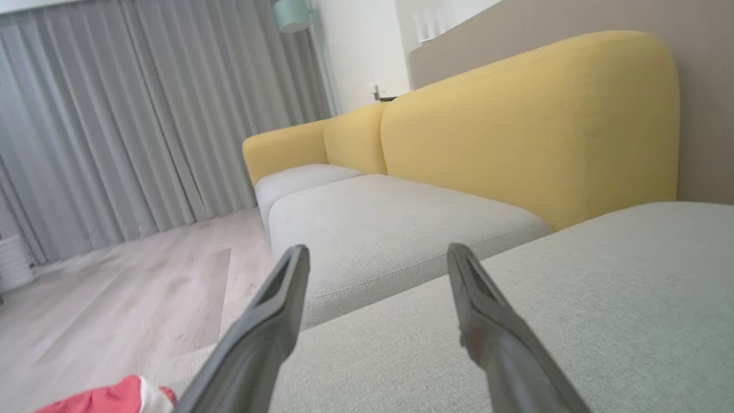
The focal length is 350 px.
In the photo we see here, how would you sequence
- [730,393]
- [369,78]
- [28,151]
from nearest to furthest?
[730,393] < [369,78] < [28,151]

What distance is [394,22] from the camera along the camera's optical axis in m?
1.890

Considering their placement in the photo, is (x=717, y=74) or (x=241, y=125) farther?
(x=241, y=125)

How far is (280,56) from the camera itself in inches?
135.77

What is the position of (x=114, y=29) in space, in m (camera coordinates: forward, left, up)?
(3.003, 2.106, 1.474)

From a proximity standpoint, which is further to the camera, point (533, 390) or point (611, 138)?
point (611, 138)

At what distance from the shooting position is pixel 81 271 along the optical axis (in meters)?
2.472

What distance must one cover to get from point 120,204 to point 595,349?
374.9cm

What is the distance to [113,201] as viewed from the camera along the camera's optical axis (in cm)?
314.3

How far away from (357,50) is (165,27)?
1856 mm

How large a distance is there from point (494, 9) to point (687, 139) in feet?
2.508

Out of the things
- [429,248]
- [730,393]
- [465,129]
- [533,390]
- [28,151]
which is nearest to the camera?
[533,390]

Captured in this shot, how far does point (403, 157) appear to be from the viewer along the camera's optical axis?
4.881ft

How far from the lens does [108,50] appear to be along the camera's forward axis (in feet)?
9.860

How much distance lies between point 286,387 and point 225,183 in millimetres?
3390

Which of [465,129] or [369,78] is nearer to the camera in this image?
[465,129]

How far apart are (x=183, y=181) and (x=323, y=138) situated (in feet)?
4.903

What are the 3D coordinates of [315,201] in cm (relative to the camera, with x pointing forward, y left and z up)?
(123.0, 17.8, 1.7)

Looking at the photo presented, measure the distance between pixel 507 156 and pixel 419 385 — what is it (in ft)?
2.412

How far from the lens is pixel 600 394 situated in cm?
22.8

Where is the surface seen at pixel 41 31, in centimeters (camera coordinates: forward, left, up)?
(283.6, 260.5, 140.6)

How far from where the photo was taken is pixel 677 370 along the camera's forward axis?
0.761ft

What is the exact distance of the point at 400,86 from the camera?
2.026 metres
